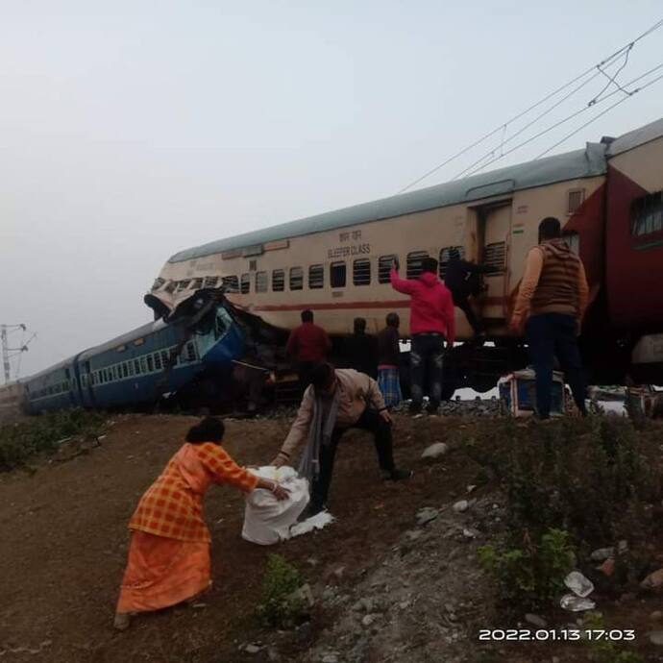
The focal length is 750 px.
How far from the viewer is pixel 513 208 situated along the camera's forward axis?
993cm

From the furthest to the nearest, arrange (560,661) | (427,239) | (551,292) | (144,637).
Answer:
(427,239) → (551,292) → (144,637) → (560,661)

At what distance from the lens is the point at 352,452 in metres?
7.64

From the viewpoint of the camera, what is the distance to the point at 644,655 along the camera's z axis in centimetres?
311

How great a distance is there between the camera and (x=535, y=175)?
9734mm

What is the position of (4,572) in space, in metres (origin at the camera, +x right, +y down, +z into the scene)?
(-3.04, 2.24, 6.97)

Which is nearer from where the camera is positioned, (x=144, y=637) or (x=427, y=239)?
(x=144, y=637)

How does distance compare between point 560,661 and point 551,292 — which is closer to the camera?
point 560,661

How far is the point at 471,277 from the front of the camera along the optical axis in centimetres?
1032

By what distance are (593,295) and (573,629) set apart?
623 cm

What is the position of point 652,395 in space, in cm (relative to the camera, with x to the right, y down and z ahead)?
(321, 64, 749)

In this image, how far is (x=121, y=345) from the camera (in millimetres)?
16172

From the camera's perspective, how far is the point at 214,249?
17.5 meters

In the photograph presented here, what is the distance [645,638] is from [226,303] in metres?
11.0

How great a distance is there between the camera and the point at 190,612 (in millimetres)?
4992

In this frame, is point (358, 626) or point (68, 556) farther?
point (68, 556)

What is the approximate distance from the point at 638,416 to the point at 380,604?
3.31m

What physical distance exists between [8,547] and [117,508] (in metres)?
1.14

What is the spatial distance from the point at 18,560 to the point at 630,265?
7142 mm

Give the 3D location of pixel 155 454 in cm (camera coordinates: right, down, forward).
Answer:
(-246, 172, 1046)

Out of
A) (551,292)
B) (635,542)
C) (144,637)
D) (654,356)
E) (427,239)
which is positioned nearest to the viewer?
(635,542)

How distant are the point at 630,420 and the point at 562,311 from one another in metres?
1.07

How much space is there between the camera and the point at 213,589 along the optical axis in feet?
17.1
